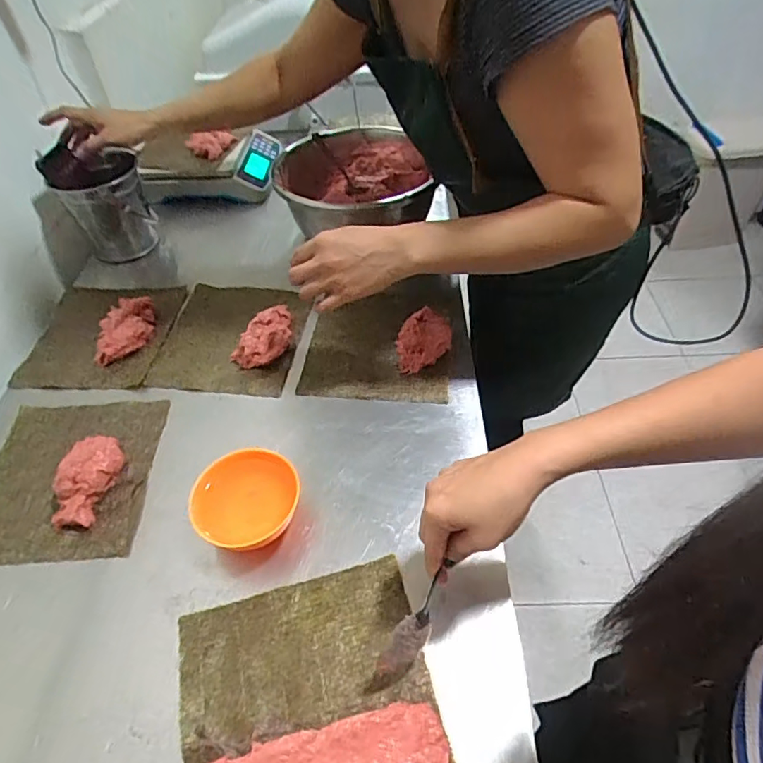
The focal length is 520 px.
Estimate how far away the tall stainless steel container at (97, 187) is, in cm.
85.0
